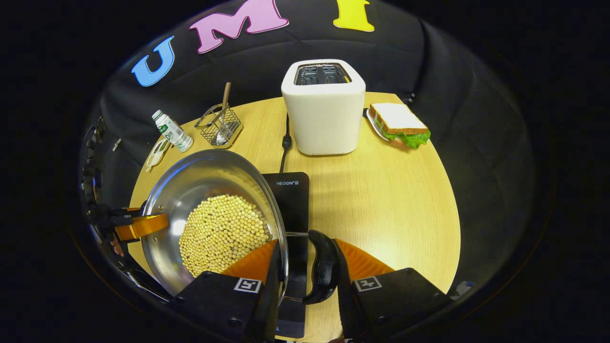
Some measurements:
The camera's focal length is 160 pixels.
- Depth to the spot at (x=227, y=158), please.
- 172 millimeters
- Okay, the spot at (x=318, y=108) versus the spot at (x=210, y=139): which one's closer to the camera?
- the spot at (x=318, y=108)
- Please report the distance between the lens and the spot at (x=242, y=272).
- 75 millimeters
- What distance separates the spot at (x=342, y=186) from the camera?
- 263 millimeters
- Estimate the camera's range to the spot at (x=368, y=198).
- 243 millimeters
